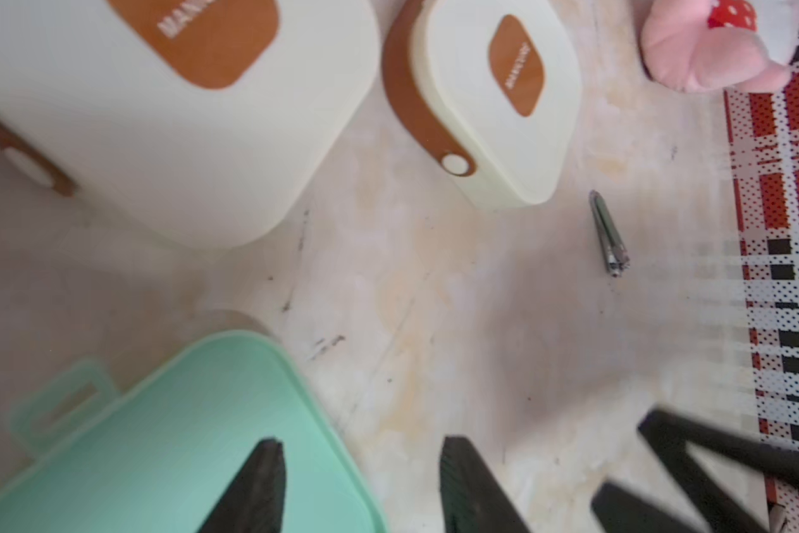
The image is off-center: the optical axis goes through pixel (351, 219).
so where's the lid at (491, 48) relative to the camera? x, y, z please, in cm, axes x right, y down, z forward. (5.9, -7.1, 18.9)
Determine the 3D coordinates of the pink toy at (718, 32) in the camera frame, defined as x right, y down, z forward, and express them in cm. (27.1, -13.2, 32.1)
